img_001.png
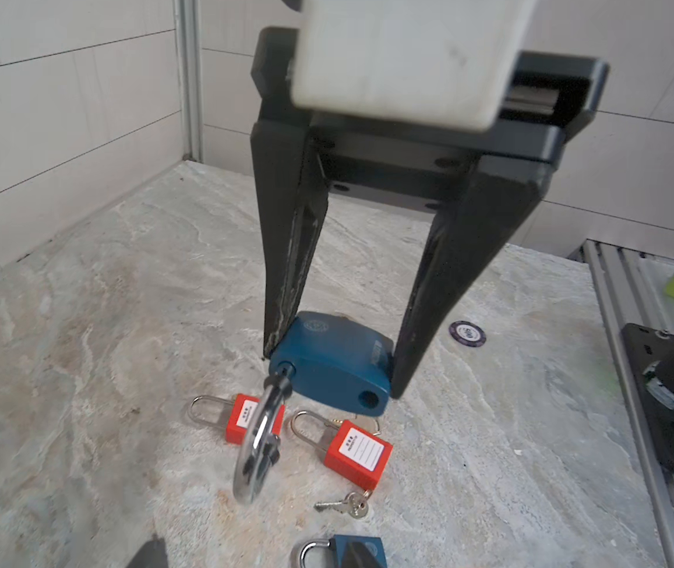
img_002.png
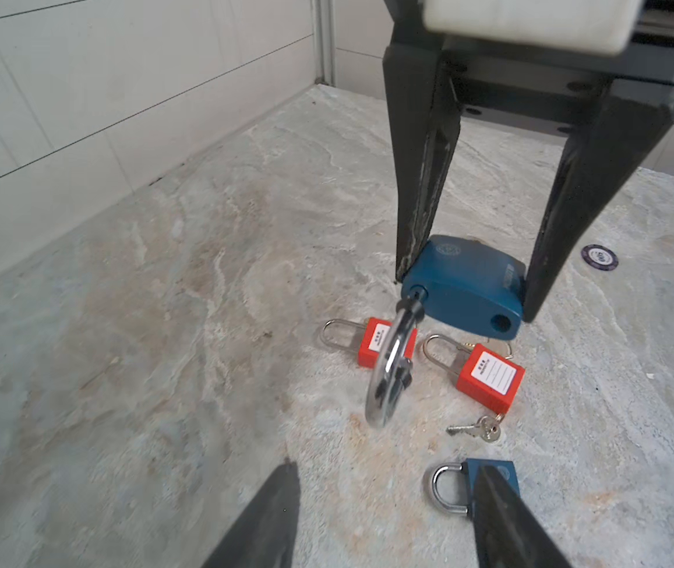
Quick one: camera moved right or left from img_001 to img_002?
left
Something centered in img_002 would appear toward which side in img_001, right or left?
left
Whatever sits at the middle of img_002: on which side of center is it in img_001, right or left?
left
